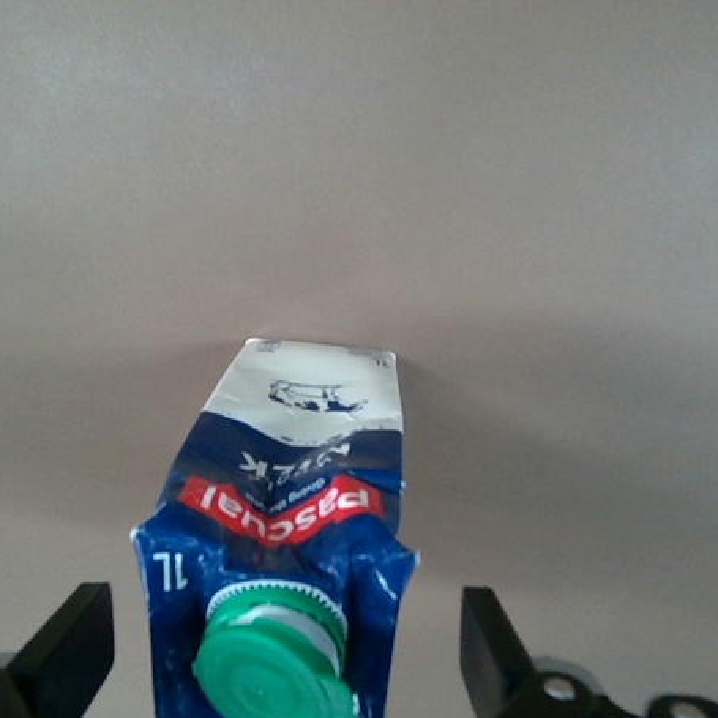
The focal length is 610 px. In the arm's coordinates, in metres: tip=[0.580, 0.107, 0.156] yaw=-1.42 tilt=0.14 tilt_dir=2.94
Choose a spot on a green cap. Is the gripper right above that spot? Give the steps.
Green cap: at (269, 663)
Spot straight below the gripper: (293, 603)
Error right in the image ≈ 0.000 m
Error up in the image ≈ 0.014 m, after correcting for the viewing angle (in raw pixels, the point is below the landing spot)
Image right, in the arm's axes = (cos(yaw), sin(yaw)) = (cos(-1.42), sin(-1.42)) = (0.150, -0.989)
Image up, in the arm's axes = (-sin(yaw), cos(yaw)) = (0.989, 0.150)
Move = error right * image right + error up * image up = 0.000 * (0.150, -0.989) + 0.014 * (0.989, 0.150) = (0.014, 0.002) m
Target = tip + move = (0.580, 0.107) + (0.014, 0.002) = (0.594, 0.109) m
Length of the move = sqrt(0.014^2 + 0.002^2) = 0.014 m
Lined up (within 0.02 m)? 0.014 < 0.02, so yes
